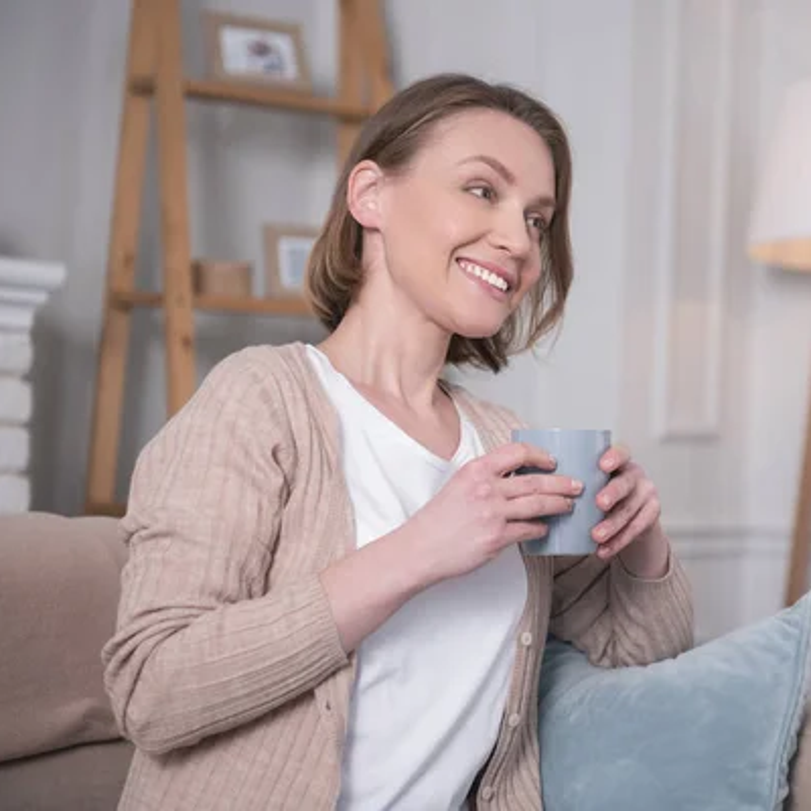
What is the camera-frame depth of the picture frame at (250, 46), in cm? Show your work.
Edges: (206, 43), (305, 57)
Real size across the line of sight ≈ 23.2 cm
Size in pixels = √((305 - 206)² + (57 - 43)²) = 100 px
Focal length ≈ 1330 px
Depth = focal length · real size / size in pixels = 1330 · 23.2 / 100 = 308.6 cm
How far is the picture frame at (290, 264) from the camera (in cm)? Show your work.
Edges: (289, 224), (289, 297)
Real size across the line of sight ≈ 17.1 cm
Size in pixels = 297 - 224 = 73 px
Depth = focal length · real size / size in pixels = 1330 · 17.1 / 73 = 311.5 cm
